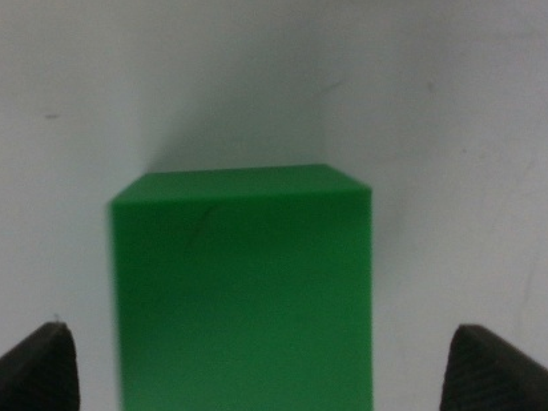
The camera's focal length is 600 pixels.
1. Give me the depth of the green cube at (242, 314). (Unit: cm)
11.6cm.
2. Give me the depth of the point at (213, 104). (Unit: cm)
15.3cm.
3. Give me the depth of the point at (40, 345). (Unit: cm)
10.3cm.
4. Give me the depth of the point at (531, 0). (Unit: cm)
16.1cm.
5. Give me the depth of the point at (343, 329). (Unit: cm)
12.3cm.
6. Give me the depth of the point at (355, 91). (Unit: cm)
15.7cm.
